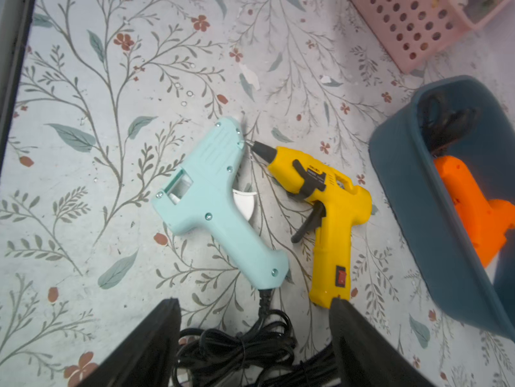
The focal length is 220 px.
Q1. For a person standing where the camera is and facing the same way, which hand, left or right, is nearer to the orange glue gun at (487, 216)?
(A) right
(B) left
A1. A

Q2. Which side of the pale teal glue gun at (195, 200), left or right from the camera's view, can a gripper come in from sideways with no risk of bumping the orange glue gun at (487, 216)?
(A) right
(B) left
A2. B

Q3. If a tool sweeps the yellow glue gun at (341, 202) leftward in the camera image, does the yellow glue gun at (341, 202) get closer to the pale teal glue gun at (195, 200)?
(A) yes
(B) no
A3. A

